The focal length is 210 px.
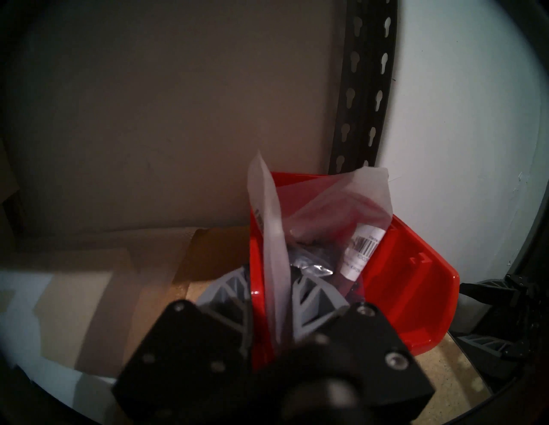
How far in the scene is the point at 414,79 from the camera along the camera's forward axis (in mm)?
235

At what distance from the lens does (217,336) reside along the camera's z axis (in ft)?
0.215

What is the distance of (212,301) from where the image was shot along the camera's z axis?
3.32 inches

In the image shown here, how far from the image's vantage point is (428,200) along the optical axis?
0.343m

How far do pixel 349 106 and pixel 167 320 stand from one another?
253 mm

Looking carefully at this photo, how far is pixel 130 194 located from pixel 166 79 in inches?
5.39

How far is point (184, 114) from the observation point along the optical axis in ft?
0.683

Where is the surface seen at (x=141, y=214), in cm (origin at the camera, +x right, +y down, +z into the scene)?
(-16.5, 0.4, 24.8)

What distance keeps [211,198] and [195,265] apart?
3.59 inches

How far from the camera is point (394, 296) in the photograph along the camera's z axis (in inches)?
5.39

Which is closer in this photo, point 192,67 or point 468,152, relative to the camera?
point 192,67

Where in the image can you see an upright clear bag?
[268, 225]

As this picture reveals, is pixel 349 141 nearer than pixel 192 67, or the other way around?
pixel 192 67

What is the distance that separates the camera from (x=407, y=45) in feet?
0.696

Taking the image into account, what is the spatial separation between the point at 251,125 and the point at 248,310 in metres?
0.198

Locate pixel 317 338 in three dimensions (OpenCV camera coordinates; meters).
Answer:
(0.014, 0.040, 0.062)

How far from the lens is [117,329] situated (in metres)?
0.089

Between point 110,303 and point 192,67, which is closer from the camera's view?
point 110,303
